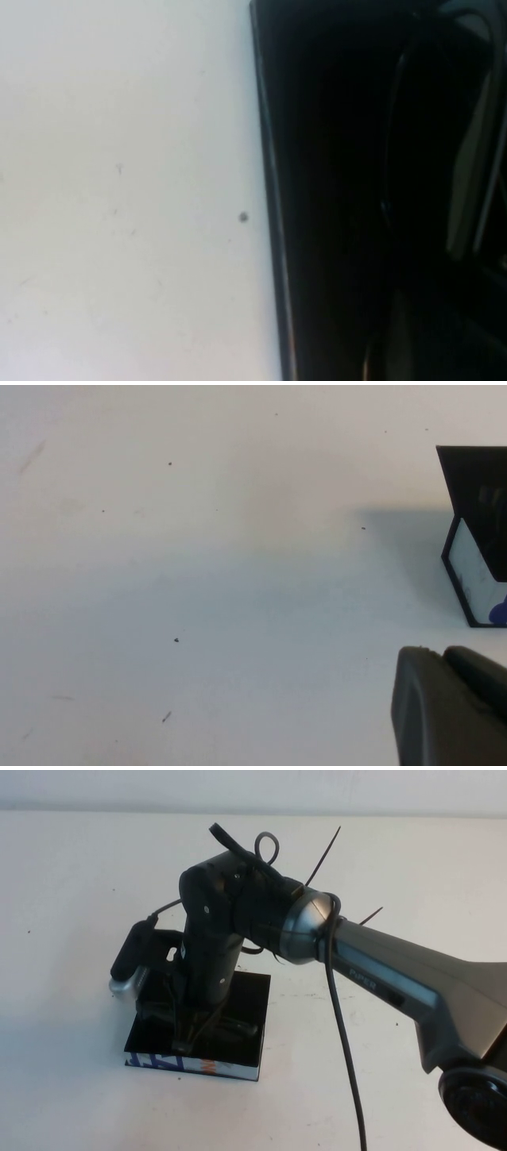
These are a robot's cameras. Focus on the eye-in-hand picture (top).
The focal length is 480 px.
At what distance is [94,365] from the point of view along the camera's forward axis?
18.2 centimetres

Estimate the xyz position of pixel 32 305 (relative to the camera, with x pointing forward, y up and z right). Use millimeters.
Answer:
(179, -38, -81)

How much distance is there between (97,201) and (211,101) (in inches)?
2.13

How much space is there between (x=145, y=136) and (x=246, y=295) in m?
0.067

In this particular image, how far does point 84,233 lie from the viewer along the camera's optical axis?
0.174 metres

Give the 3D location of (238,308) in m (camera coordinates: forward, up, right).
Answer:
(0.177, -0.040, -0.005)

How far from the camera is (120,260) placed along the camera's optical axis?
6.91 inches

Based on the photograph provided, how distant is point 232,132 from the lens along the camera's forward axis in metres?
0.167

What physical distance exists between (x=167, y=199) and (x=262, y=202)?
0.034 metres

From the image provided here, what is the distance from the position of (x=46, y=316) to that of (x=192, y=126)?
0.089 metres

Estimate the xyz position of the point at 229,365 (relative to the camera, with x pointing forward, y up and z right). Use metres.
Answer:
(0.181, -0.061, -0.008)

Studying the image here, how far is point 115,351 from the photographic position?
0.593 ft

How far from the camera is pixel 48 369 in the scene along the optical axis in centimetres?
18.2

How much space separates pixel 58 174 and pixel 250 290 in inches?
3.15

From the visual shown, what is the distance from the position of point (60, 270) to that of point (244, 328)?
0.231ft

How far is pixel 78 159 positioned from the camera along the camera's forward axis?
17.0cm

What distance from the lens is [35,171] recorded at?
6.73 inches

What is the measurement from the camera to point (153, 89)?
0.166 metres
